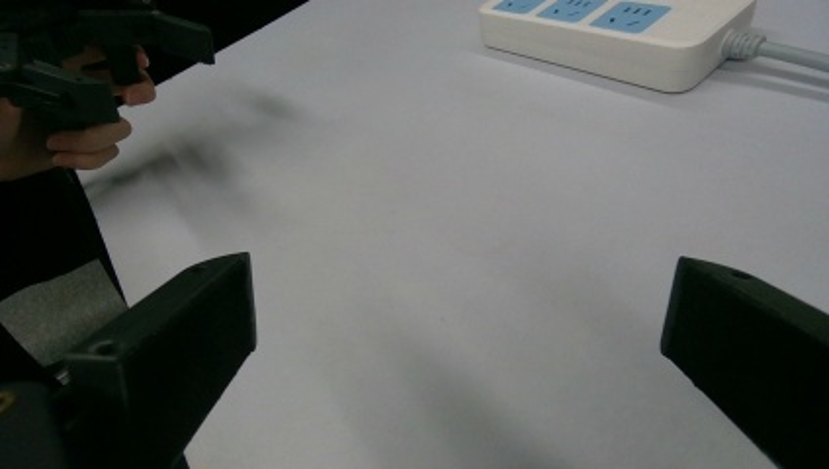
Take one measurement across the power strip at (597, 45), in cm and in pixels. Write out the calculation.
Actual span ~ 15.6 cm
Edges: (487, 45), (722, 45)
Span in pixels = 722 - 487 = 235 px
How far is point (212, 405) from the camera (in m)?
0.075
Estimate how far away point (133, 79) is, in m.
0.308
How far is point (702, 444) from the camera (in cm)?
13.1
